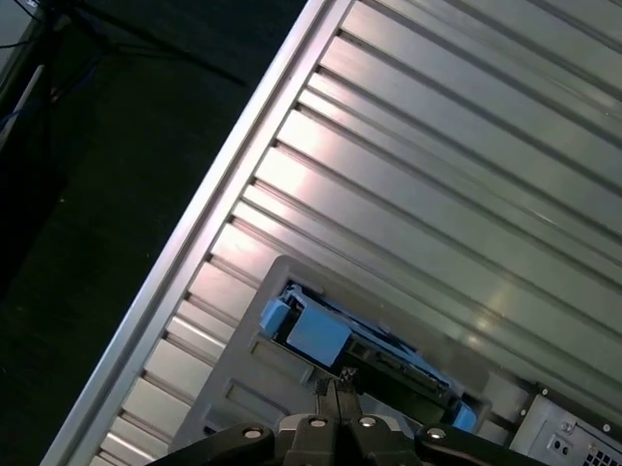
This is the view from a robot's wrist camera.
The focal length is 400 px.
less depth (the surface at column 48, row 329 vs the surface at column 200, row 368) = surface at column 200, row 368
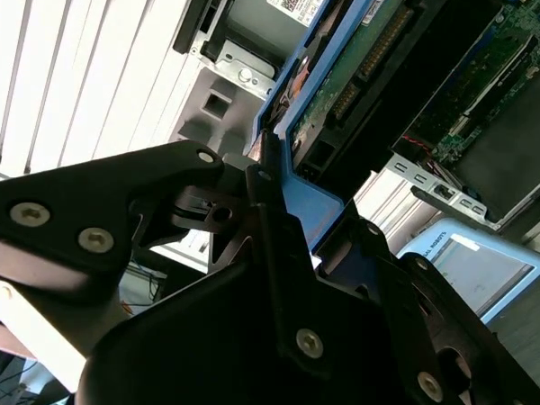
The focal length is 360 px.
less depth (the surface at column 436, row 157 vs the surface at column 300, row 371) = surface at column 300, row 371
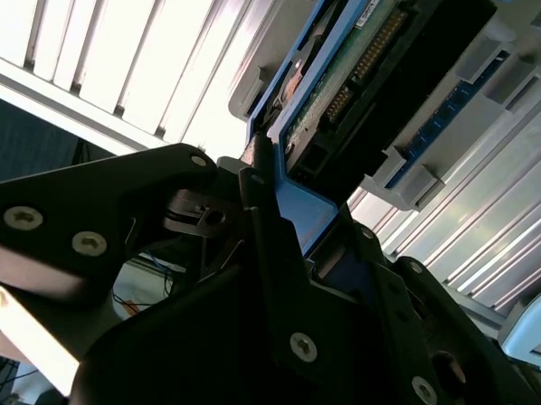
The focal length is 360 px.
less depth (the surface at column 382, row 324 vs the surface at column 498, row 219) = surface at column 382, row 324
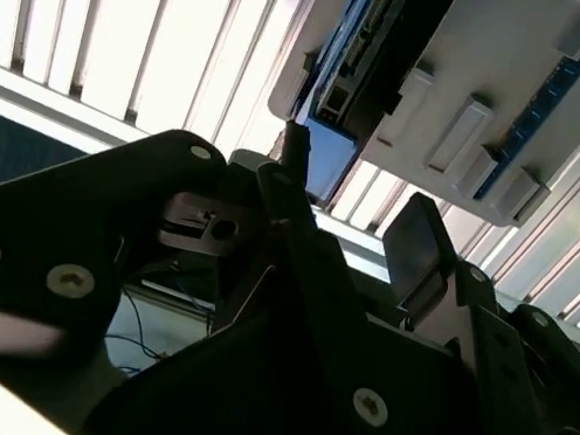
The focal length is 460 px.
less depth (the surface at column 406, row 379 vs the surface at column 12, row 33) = surface at column 406, row 379
